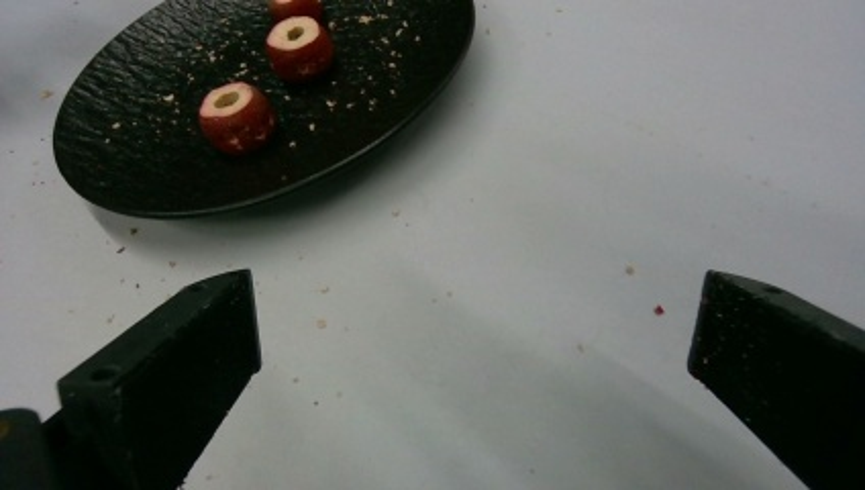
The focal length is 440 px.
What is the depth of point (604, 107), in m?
0.184
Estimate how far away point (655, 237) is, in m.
0.146
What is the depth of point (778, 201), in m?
0.146
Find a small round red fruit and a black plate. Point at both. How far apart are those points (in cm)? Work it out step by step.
Small round red fruit: pixel (235, 113), depth ≈ 17.7 cm
Black plate: pixel (139, 164), depth ≈ 19.5 cm
Offset across the image ≈ 5.4 cm
Depth offset = 19.5 - 17.7 = 1.8 cm
Total distance = √(offset across the image² + depth offset²) = √(5.4² + 1.8²) = 5.7 cm
